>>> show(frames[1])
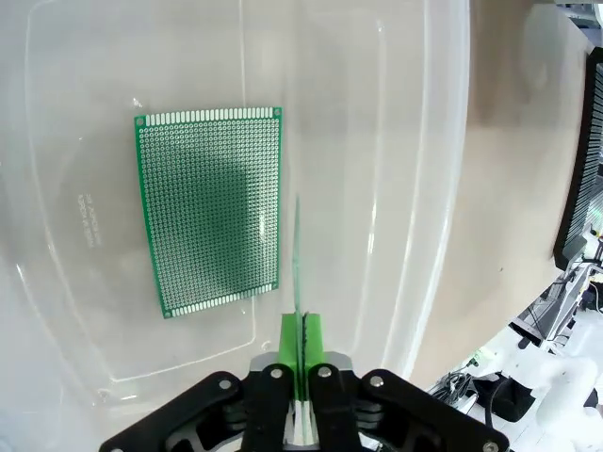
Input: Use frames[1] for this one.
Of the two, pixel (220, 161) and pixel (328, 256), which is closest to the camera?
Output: pixel (220, 161)
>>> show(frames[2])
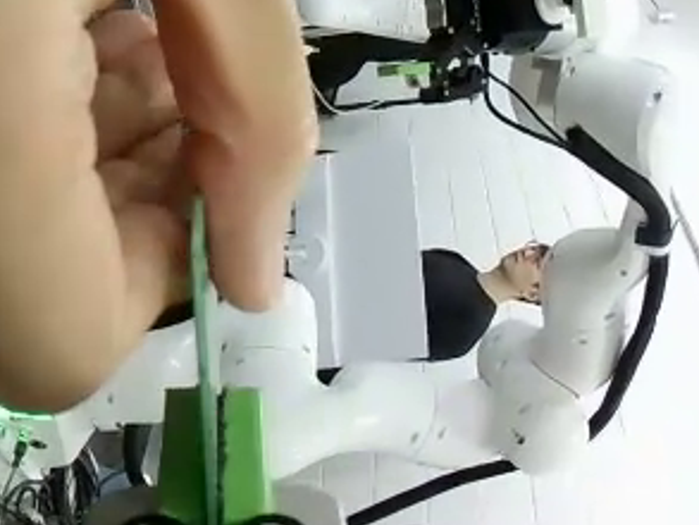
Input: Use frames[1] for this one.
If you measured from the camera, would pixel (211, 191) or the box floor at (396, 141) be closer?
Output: pixel (211, 191)
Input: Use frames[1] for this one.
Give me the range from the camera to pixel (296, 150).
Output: 0.199 m
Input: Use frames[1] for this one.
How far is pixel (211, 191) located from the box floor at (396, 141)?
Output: 0.140 m
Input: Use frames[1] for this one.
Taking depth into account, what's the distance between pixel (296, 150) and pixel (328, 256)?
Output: 0.085 m
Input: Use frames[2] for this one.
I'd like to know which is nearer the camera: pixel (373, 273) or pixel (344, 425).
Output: pixel (344, 425)
